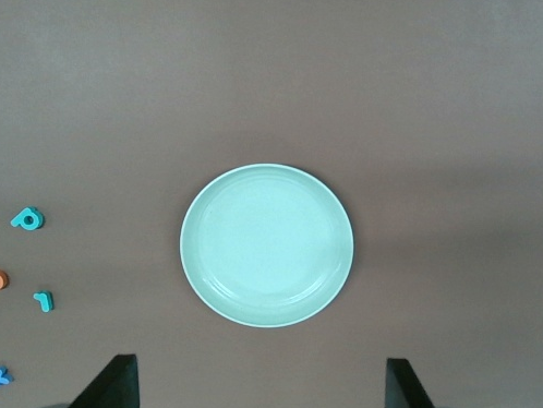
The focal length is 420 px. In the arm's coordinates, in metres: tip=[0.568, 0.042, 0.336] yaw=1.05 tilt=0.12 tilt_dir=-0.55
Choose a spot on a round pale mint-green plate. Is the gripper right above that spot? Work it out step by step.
Round pale mint-green plate: pixel (267, 241)
Where the gripper would land: (282, 198)
Error right in the picture ≈ -0.019 m
Error up in the picture ≈ -0.052 m
Picture right, in the arm's axes = (cos(yaw), sin(yaw)) = (cos(1.05), sin(1.05)) = (0.498, 0.867)
Picture up, in the arm's axes = (-sin(yaw), cos(yaw)) = (-0.867, 0.498)
Move = error right × picture right + error up × picture up = -0.019 × (0.498, 0.867) + (-0.052) × (-0.867, 0.498) = (0.036, -0.042) m
Target = tip + move = (0.568, 0.042) + (0.036, -0.042) = (0.604, 0.000) m
Length of the move = √(0.036² + (-0.042)²) = 0.055 m
Lined up (within 0.02 m)? 0.055 ≥ 0.02, so no
